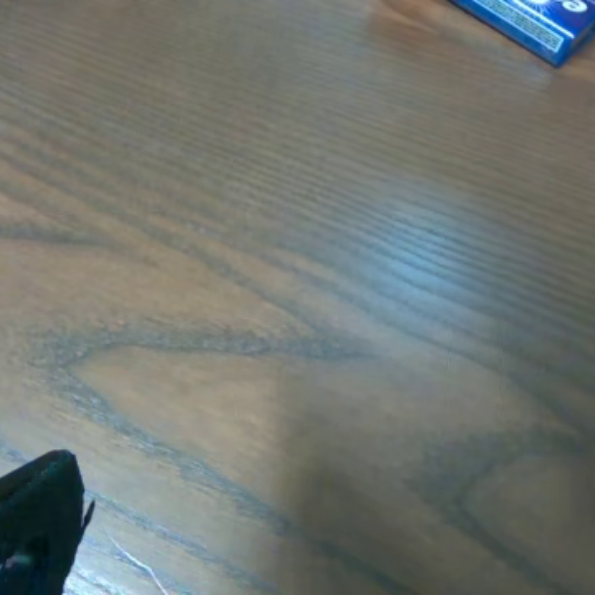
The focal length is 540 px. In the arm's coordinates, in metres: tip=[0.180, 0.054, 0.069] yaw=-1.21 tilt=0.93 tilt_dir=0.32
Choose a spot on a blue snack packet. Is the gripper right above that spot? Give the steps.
Blue snack packet: pixel (549, 25)
Going straight down, the gripper lands at: (318, 532)
Offset right in the picture: about 0.104 m
Offset up in the picture: about 0.223 m
Picture right, in the arm's axes = (cos(yaw), sin(yaw)) = (cos(-1.21), sin(-1.21)) = (0.353, -0.936)
Picture up, in the arm's axes = (-sin(yaw), cos(yaw)) = (0.936, 0.353)
Move = offset right * picture right + offset up * picture up = 0.104 * (0.353, -0.936) + 0.223 * (0.936, 0.353) = (0.245, -0.019) m
Goal = tip + move = (0.180, 0.054) + (0.245, -0.019) = (0.425, 0.035) m
Distance to move = sqrt(0.245^2 + (-0.019)^2) = 0.246 m
Lined up (within 0.02 m)? 0.246 >= 0.02, so no
